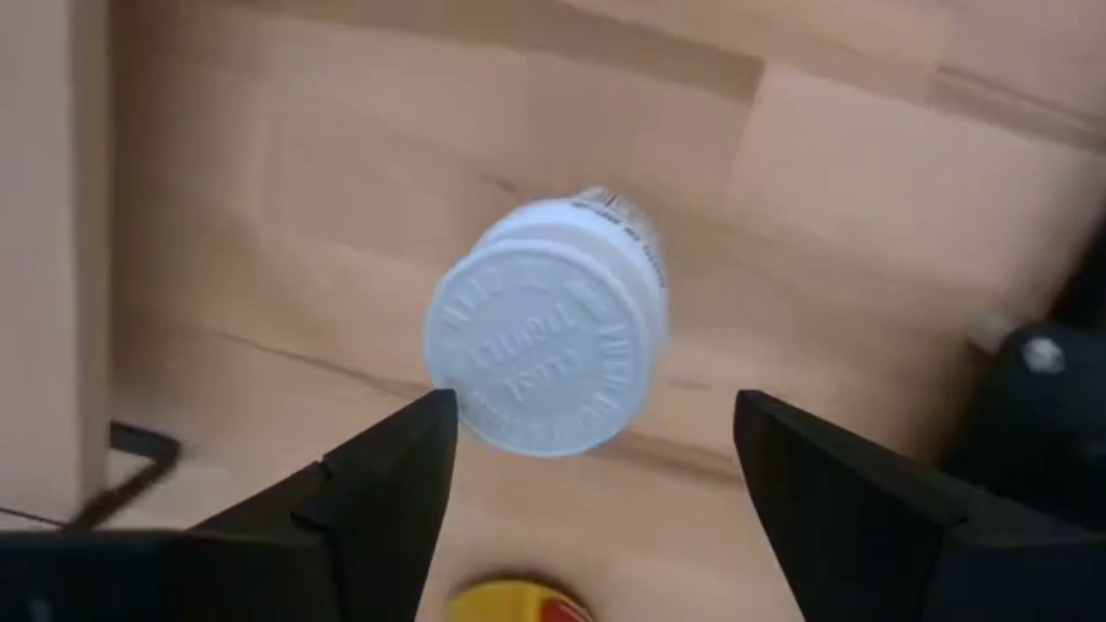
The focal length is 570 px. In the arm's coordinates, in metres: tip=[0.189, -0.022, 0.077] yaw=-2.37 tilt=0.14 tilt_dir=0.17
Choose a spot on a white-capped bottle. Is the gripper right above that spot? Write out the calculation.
White-capped bottle: pixel (548, 327)
Where the gripper would land: (602, 411)
Gap right in the picture ≈ -0.010 m
Gap up in the picture ≈ 0.017 m
Picture right, in the arm's axes = (cos(yaw), sin(yaw)) = (cos(-2.37), sin(-2.37)) = (-0.717, -0.697)
Picture up, in the arm's axes = (-sin(yaw), cos(yaw)) = (0.697, -0.717)
Move = gap right × picture right + gap up × picture up = -0.010 × (-0.717, -0.697) + 0.017 × (0.697, -0.717) = (0.019, -0.005) m
New position = tip + move = (0.189, -0.022) + (0.019, -0.005) = (0.208, -0.027) m
Distance to move = √(0.019² + (-0.005)²) = 0.01965 m
Lined up (within 0.02 m)? 0.01965 < 0.02, so yes
